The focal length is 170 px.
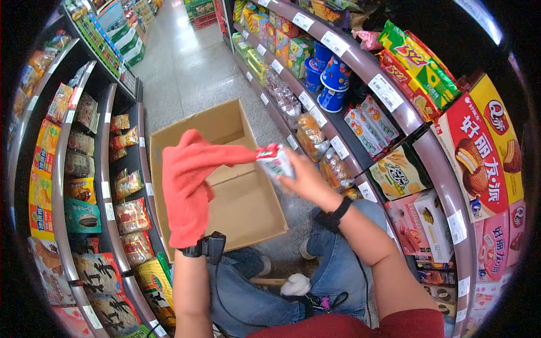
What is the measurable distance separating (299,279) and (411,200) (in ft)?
1.30

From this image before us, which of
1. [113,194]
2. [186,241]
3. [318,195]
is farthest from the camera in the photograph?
[113,194]

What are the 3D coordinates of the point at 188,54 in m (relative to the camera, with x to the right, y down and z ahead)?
(-0.807, -1.070, 1.320)

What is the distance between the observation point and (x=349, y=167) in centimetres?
55.8

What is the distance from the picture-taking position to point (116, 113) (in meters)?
0.85

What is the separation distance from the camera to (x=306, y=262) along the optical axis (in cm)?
73.6

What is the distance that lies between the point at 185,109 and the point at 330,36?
3.502 feet

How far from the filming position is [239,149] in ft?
1.49

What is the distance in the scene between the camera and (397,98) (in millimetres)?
251

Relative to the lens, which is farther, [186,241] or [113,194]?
[113,194]

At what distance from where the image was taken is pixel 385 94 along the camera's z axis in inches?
10.65

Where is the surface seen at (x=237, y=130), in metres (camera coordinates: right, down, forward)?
(-0.145, -0.145, 0.755)

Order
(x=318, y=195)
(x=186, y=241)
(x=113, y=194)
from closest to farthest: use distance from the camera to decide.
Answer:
1. (x=186, y=241)
2. (x=318, y=195)
3. (x=113, y=194)

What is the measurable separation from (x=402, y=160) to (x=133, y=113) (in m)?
1.52

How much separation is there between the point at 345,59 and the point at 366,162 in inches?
13.28

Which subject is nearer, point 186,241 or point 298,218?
point 186,241

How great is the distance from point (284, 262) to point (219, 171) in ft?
1.90

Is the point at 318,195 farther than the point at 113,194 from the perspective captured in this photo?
No

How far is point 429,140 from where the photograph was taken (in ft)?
0.72

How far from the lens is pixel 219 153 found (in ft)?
1.26

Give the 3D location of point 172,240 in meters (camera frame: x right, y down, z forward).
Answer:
(-0.189, 0.152, 0.274)

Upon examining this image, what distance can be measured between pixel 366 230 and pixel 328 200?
0.10 m

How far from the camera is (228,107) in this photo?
2.211 feet
